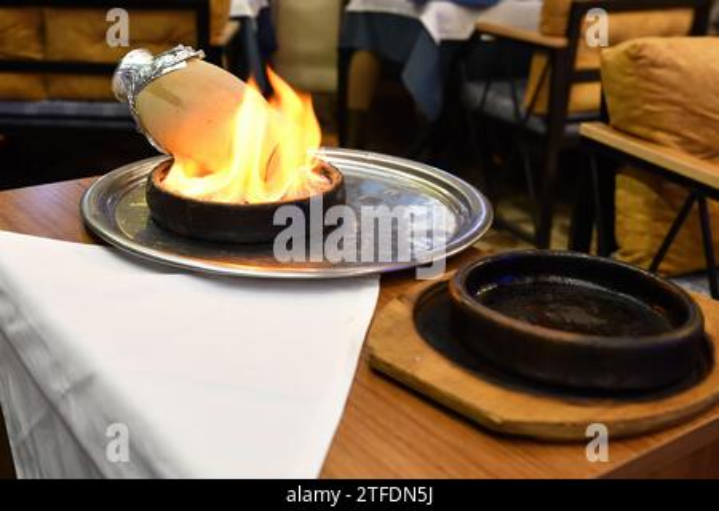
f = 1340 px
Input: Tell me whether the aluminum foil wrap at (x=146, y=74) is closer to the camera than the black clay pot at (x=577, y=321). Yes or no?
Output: no
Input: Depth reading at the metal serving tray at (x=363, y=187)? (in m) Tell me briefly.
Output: The camera is separated from the metal serving tray at (x=363, y=187) by 1.371 metres.
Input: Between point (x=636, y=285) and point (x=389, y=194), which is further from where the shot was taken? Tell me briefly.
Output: From the camera's viewpoint, the farther of point (x=389, y=194) and point (x=636, y=285) is point (x=389, y=194).
